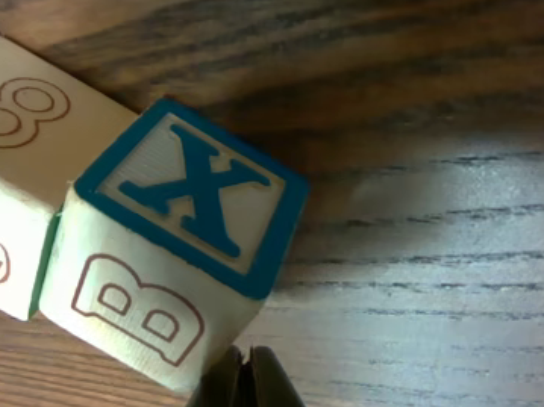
What's the straight distance from point (20, 366) over to point (240, 301), in meters?
0.126

Point (20, 366): more than 0.21 metres from the lens or not? Reply YES or NO.
NO

Depth estimate for point (185, 256), please. (Unit: meters)
0.067

Determine whether point (240, 301) is located at a distance greater than 0.03 metres from the camera. Reply YES or NO.
YES

How far from the camera would you say point (18, 117) is, in meters?
0.075

What's the camera's distance to point (259, 90), in meters?
0.079

